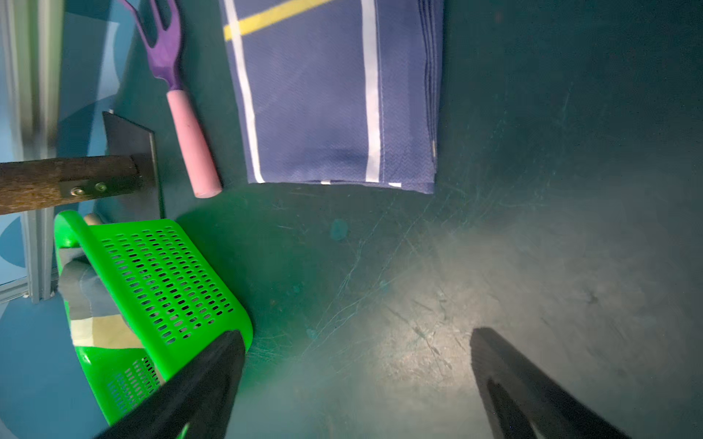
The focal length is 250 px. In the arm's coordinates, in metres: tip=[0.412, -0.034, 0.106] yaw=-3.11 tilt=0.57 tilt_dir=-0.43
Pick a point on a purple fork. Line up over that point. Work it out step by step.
Purple fork: pixel (162, 53)
Where the gripper would land: (416, 265)
Gap right in the image ≈ -0.264 m
Gap up in the image ≈ 0.161 m
Image right, in the arm's axes = (cos(yaw), sin(yaw)) = (cos(-3.11), sin(-3.11)) = (-1.000, -0.032)
Image up, in the arm's axes = (-sin(yaw), cos(yaw)) = (0.032, -1.000)
Move = gap right × image right + gap up × image up = -0.264 × (-1.000, -0.032) + 0.161 × (0.032, -1.000) = (0.269, -0.153) m
New position = tip + move = (0.412, -0.034) + (0.269, -0.153) = (0.681, -0.187) m
Distance to move = √(0.269² + (-0.153)²) = 0.309 m
Lined up before the move (within 0.02 m)? 0.309 ≥ 0.02, so no
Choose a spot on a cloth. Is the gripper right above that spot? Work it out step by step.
Cloth: pixel (335, 66)
Where the gripper would land: (416, 265)
Gap right in the image ≈ -0.058 m
Gap up in the image ≈ 0.123 m
Image right, in the arm's axes = (cos(yaw), sin(yaw)) = (cos(-3.11), sin(-3.11)) = (-1.000, -0.032)
Image up, in the arm's axes = (-sin(yaw), cos(yaw)) = (0.032, -1.000)
Move = gap right × image right + gap up × image up = -0.058 × (-1.000, -0.032) + 0.123 × (0.032, -1.000) = (0.062, -0.121) m
New position = tip + move = (0.412, -0.034) + (0.062, -0.121) = (0.474, -0.155) m
Distance to move = √(0.062² + (-0.121)²) = 0.136 m
Lined up (within 0.02 m)? 0.136 ≥ 0.02, so no
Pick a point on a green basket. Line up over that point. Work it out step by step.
Green basket: pixel (179, 307)
Where the gripper would land: (416, 265)
Gap right in the image ≈ -0.215 m
Gap up in the image ≈ -0.069 m
Image right, in the arm's axes = (cos(yaw), sin(yaw)) = (cos(-3.11), sin(-3.11)) = (-1.000, -0.032)
Image up, in the arm's axes = (-sin(yaw), cos(yaw)) = (0.032, -1.000)
Move = gap right × image right + gap up × image up = -0.215 × (-1.000, -0.032) + (-0.069) × (0.032, -1.000) = (0.213, 0.076) m
New position = tip + move = (0.412, -0.034) + (0.213, 0.076) = (0.625, 0.042) m
Distance to move = √(0.213² + 0.076²) = 0.226 m
Lined up before the move (within 0.02 m)? 0.226 ≥ 0.02, so no
